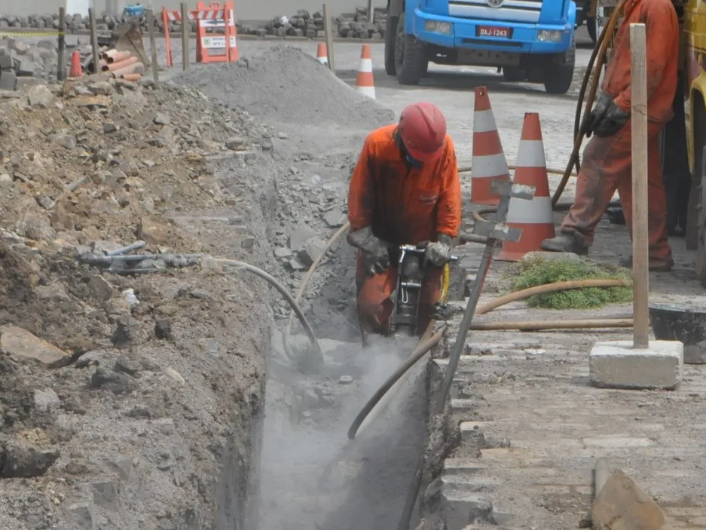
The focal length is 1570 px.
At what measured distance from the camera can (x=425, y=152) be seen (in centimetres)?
894

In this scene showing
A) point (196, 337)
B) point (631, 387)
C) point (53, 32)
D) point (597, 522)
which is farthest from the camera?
point (53, 32)

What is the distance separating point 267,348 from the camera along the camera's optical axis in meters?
8.87

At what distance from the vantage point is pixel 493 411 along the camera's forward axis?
6010mm

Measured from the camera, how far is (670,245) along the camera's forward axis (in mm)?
10245

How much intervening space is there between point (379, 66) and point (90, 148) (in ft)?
49.8

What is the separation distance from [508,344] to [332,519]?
4.03ft

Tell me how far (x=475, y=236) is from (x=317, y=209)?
6874 mm

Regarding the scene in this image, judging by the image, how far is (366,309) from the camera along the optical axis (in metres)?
9.42

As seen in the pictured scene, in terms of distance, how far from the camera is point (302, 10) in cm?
3971

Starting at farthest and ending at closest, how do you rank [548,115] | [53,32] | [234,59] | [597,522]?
[53,32] > [234,59] > [548,115] > [597,522]

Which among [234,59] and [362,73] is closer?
[362,73]

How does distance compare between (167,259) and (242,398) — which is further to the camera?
(167,259)

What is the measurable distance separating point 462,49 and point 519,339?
14637mm

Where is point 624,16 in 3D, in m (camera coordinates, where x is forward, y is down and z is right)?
(9.38, -1.48, 1.62)

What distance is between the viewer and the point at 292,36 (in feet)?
120

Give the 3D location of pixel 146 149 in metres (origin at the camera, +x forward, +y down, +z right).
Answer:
(13.29, -0.97, -1.73)

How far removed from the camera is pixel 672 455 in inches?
213

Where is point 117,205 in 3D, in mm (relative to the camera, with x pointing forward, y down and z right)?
(10797, -406, -1607)

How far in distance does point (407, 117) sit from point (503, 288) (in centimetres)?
113

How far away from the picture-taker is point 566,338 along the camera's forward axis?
7387 mm

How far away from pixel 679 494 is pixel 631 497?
18.6 inches
